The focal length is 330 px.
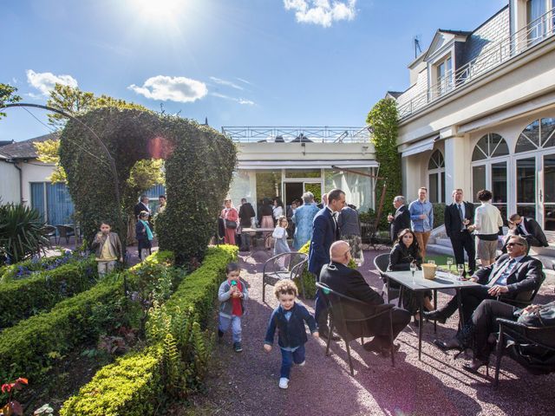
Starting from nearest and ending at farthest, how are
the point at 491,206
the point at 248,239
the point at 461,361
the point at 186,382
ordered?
the point at 186,382, the point at 461,361, the point at 491,206, the point at 248,239

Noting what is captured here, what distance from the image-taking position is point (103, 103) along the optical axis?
13.7 m

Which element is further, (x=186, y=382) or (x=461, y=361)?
(x=461, y=361)

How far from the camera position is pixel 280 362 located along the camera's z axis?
11.1ft

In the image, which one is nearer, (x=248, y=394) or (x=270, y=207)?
(x=248, y=394)

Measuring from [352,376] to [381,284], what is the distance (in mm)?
3455

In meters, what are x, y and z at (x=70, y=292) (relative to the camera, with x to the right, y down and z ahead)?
(-3.37, 1.38, 5.37)

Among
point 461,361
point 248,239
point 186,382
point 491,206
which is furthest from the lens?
point 248,239

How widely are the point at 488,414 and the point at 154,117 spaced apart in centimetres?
700

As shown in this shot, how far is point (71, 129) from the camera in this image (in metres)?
6.80

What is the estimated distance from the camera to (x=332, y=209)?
4.11 meters

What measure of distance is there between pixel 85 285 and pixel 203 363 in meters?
3.81

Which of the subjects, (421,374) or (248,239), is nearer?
(421,374)

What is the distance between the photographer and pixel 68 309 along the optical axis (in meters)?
3.60

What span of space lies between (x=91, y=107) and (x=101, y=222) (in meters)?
2.53

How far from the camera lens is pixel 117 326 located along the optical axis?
357cm

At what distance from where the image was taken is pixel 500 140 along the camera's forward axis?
9539 mm

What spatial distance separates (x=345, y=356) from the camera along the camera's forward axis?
3.46 m

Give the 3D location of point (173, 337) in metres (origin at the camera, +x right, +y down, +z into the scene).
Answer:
(-0.83, 1.03, 2.63)

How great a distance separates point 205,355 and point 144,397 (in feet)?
2.57

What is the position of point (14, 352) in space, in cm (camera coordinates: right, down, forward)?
(-229, 125, 286)

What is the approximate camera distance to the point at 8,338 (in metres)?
2.98

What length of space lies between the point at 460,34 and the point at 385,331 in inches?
496
